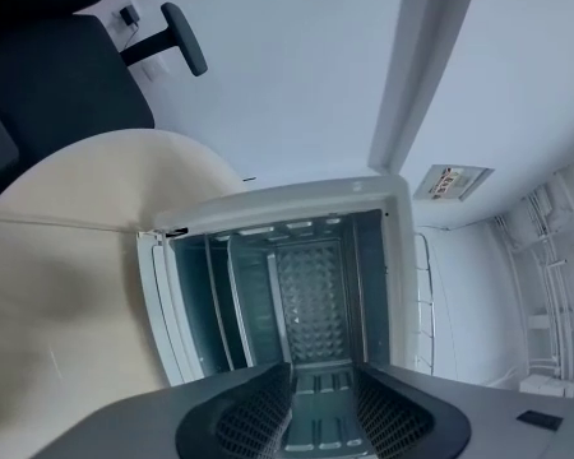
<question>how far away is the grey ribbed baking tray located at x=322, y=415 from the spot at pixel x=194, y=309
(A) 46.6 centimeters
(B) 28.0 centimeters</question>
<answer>B</answer>
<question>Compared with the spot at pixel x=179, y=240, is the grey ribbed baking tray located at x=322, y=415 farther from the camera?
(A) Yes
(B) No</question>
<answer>A</answer>
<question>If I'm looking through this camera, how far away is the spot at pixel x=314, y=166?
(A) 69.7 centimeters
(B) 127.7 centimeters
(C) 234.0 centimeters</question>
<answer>B</answer>
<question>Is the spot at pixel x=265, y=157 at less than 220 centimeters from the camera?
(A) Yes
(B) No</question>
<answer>A</answer>
